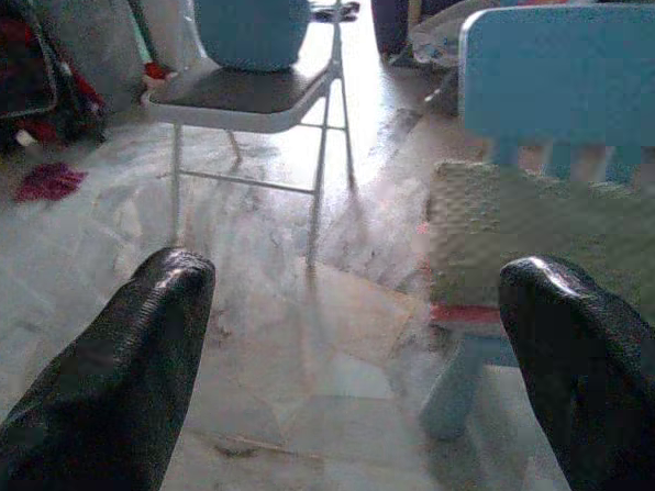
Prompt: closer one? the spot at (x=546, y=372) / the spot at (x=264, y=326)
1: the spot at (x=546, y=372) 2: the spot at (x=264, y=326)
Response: 1

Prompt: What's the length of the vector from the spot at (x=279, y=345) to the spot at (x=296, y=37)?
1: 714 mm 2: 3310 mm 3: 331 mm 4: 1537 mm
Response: 1

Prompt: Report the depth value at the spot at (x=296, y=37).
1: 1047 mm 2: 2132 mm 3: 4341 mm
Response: 1

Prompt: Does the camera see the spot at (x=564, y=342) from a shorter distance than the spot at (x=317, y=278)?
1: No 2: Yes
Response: 2

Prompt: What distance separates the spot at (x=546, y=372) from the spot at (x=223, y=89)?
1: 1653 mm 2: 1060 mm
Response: 2

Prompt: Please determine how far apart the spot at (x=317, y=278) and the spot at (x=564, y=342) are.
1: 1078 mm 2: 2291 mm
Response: 1

